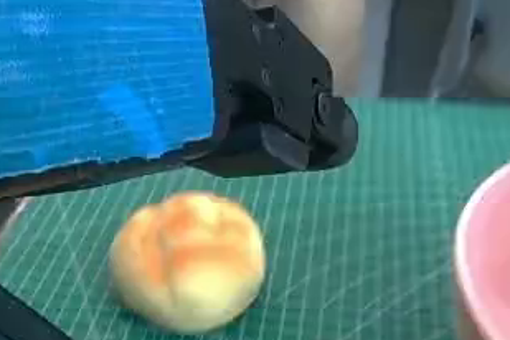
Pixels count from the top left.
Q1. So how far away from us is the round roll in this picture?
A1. 30.9 cm, roughly.

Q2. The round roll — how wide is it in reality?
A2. Around 7.8 cm, I'd say.

